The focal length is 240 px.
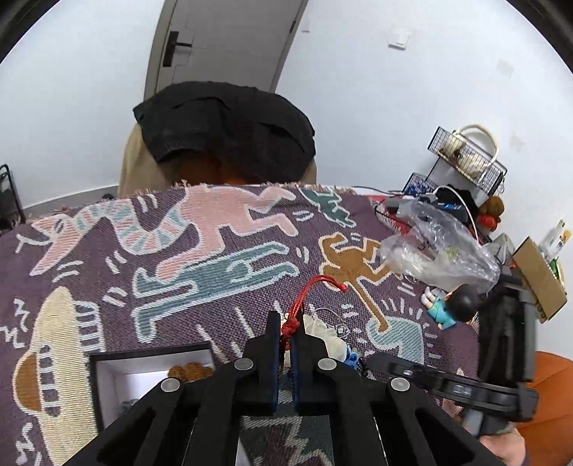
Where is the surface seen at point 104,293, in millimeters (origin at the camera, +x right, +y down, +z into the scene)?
(-211, 64, 207)

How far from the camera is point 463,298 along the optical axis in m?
0.291

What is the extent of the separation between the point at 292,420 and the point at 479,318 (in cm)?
23.6

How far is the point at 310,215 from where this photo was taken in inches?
17.49

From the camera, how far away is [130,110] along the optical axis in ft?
3.500

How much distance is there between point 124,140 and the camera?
1165 mm

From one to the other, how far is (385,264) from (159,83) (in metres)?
1.492

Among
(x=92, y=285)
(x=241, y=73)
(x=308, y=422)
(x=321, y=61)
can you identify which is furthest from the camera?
(x=241, y=73)

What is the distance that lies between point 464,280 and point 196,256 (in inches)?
17.74

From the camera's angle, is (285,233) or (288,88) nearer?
(285,233)

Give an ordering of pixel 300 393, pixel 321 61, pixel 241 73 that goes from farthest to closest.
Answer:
pixel 241 73 > pixel 321 61 > pixel 300 393

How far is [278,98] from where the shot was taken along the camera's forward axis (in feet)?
1.968

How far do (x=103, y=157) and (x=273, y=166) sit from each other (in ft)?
4.331

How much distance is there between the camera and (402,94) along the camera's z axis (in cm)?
80.2

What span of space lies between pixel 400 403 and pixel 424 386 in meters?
0.133

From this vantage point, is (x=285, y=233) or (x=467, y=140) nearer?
(x=285, y=233)

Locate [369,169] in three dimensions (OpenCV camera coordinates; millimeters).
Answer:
(383, -299, 1031)

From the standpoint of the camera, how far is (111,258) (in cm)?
24.4

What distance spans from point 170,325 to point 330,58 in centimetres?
143.1

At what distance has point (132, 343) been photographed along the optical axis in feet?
0.596

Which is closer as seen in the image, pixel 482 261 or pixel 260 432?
pixel 260 432

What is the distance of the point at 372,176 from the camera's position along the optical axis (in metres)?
1.023

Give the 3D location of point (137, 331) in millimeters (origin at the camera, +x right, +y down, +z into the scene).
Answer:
(-155, 98, 194)
